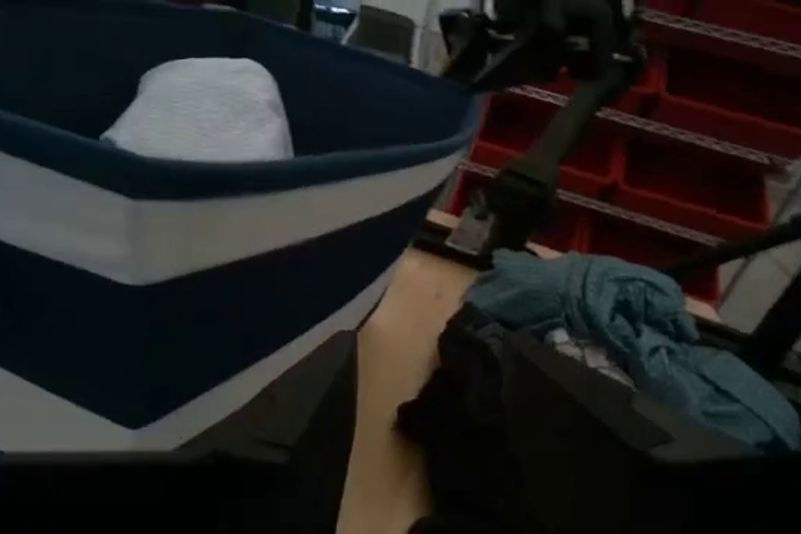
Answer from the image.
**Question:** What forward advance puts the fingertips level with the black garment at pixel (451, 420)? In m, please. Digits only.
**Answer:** 0.216

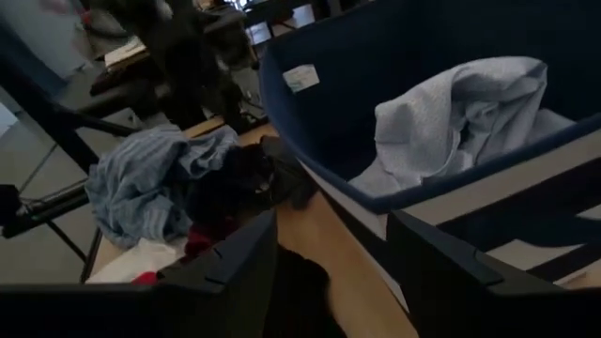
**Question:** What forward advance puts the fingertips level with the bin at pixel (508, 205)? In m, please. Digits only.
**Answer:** 0.066

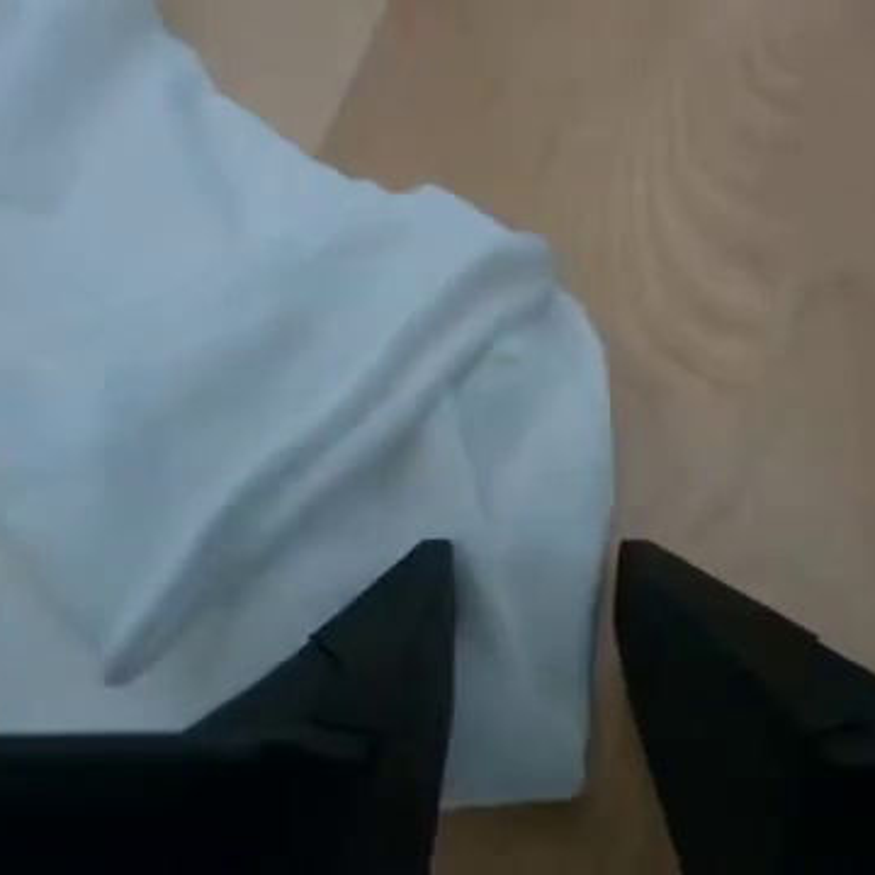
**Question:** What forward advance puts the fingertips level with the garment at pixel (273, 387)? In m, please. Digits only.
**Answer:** 0.019

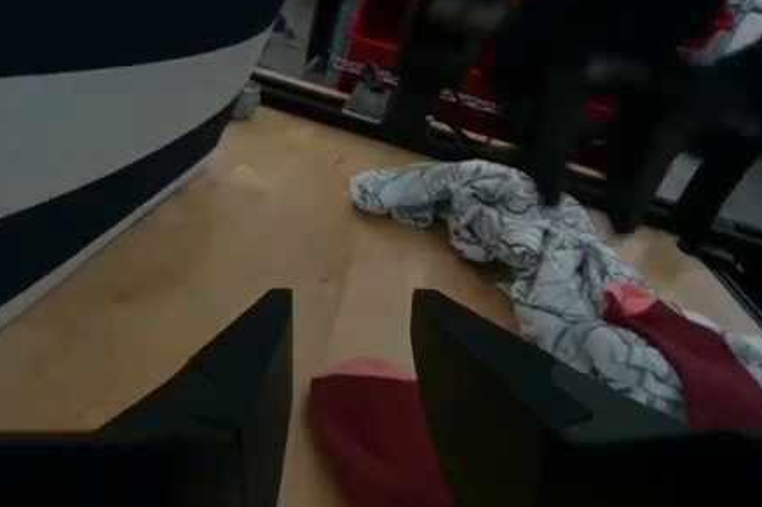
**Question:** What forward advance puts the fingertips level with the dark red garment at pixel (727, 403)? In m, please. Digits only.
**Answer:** 0.165

